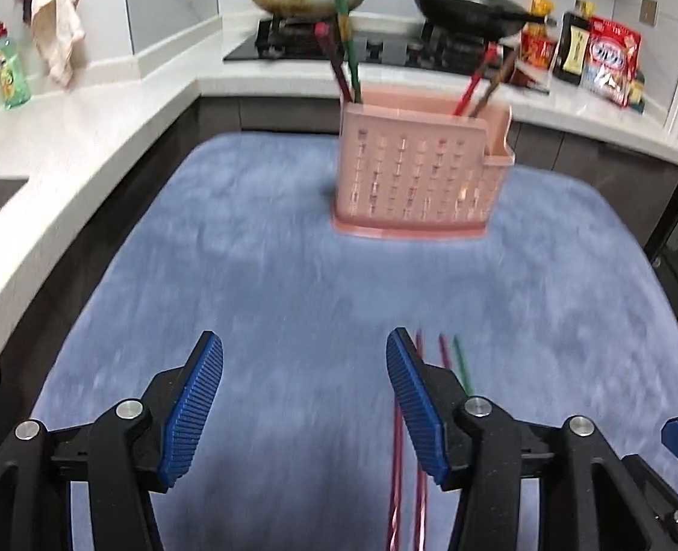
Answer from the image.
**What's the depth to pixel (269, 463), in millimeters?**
231

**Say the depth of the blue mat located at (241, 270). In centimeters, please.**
35.0

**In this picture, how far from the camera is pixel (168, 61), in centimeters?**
69.4

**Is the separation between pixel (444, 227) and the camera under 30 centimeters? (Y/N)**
N

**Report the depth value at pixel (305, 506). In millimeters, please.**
212

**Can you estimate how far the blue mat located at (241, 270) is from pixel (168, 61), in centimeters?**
67.0

